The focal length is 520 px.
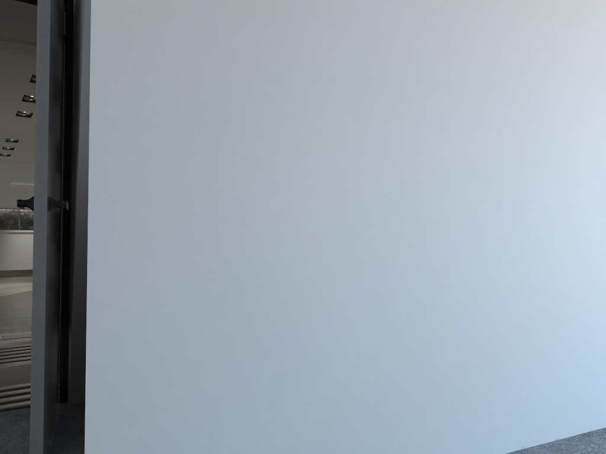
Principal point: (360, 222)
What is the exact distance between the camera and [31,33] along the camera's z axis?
4.22 m

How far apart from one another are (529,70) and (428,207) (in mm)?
775

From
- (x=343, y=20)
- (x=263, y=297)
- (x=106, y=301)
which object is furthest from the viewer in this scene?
(x=343, y=20)

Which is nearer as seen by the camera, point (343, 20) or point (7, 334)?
point (343, 20)

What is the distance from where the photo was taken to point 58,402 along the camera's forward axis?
8.60ft

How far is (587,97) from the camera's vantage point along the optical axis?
2.31 metres

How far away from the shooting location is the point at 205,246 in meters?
1.51

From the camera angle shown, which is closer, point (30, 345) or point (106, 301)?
point (106, 301)

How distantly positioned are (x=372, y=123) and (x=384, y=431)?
1.05 meters

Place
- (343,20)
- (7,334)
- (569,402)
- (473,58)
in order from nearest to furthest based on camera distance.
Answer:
1. (343,20)
2. (473,58)
3. (569,402)
4. (7,334)

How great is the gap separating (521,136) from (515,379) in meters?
0.97

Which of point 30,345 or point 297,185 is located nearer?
point 297,185

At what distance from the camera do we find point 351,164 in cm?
174

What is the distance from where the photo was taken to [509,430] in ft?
6.68

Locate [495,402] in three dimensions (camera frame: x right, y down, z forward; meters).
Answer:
(0.52, 0.70, 2.00)

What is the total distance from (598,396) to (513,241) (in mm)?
839

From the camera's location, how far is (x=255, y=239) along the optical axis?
158cm

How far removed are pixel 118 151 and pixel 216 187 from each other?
10.9 inches

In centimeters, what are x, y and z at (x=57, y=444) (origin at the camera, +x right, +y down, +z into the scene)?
(-123, 91, 212)

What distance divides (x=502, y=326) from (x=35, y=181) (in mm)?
1790

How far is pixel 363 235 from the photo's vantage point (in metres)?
1.75

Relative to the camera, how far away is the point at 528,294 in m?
2.10

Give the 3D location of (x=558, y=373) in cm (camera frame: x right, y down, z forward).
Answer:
(83, 63, 217)
